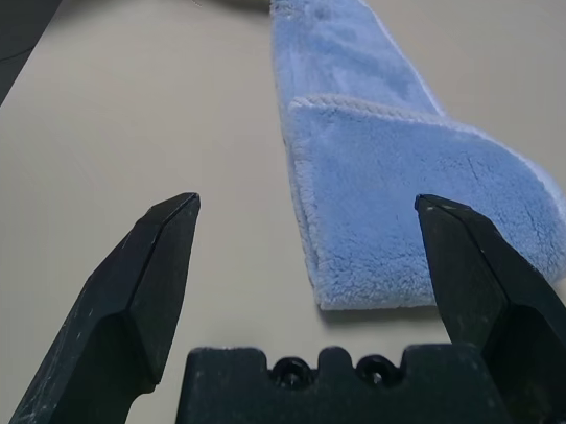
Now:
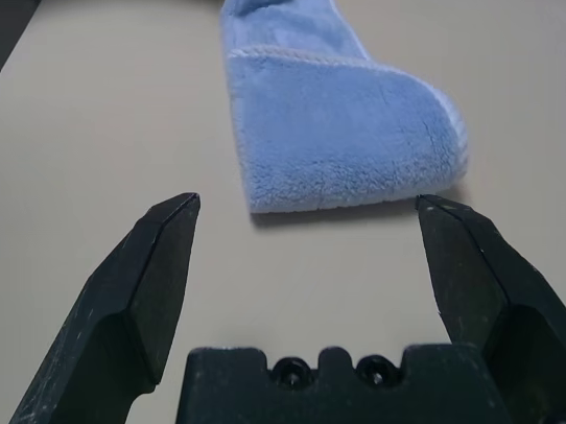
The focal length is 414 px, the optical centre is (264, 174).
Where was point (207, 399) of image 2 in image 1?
on the gripper
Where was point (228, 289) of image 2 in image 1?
[251, 336]
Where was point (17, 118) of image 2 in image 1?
[31, 127]
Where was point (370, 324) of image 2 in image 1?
hidden
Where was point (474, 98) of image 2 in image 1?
[509, 129]
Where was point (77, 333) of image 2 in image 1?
on the gripper
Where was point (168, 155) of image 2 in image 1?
[190, 177]
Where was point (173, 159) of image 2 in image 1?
[195, 182]
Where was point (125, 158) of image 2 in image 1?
[144, 178]
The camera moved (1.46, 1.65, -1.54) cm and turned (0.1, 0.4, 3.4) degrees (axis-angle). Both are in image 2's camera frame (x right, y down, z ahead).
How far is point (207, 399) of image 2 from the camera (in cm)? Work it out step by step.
Match in image 1: it moves with the camera, so can't triangulate
Estimated depth ≈ 5.8 cm
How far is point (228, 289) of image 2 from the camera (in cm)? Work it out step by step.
Match in image 1: (251, 336)
Lens distortion: small
With the camera's turn undone = (251, 336) rotated by (-0.1, -0.4, -3.4) degrees = (258, 337)
Parallax in y = 337 - 289 = 48 px
Pixels from centre = 337 - 174 = 163 px
Depth = (focal length · move down - pixels from centre · move ahead) / parallax = (414 · 1.65 - 163 · (-1.54)) / 48 = (683.1 - (-251.02)) / 48 = 934.12 / 48 = 19.5 cm
